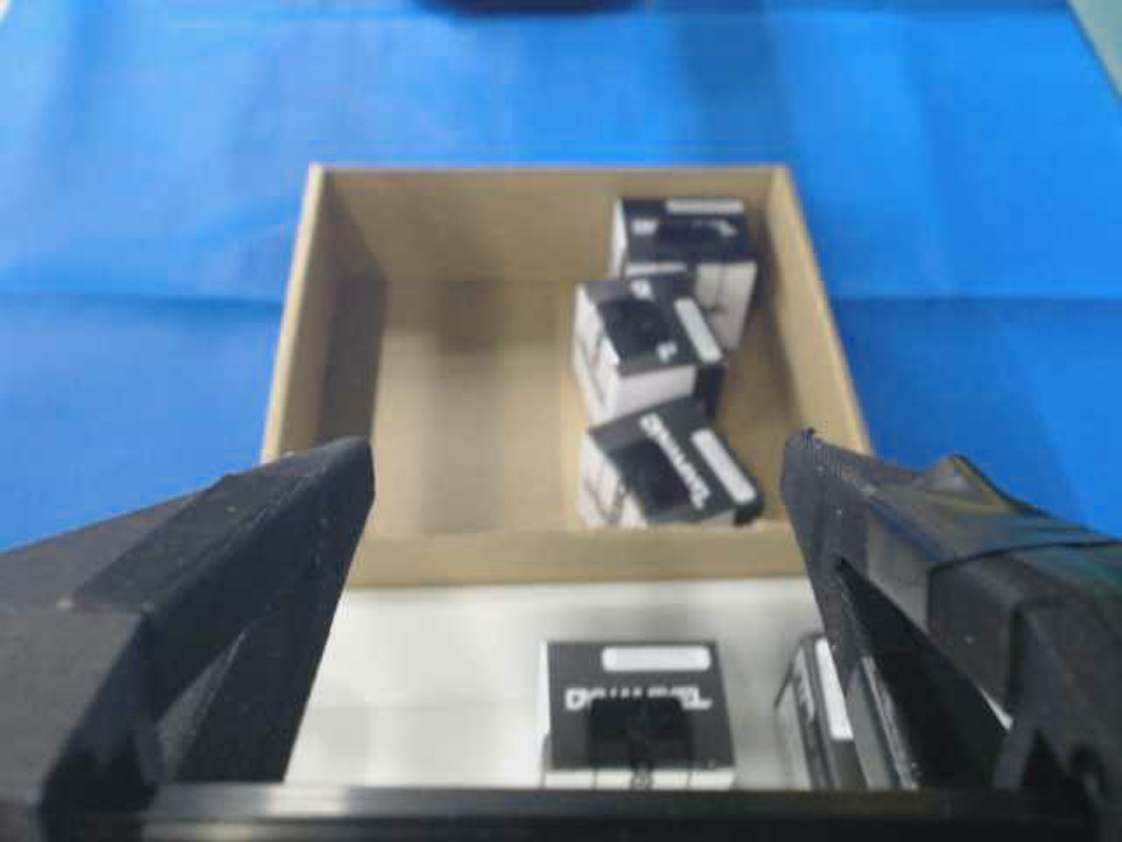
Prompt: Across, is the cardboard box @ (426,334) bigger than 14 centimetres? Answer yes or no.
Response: Yes.

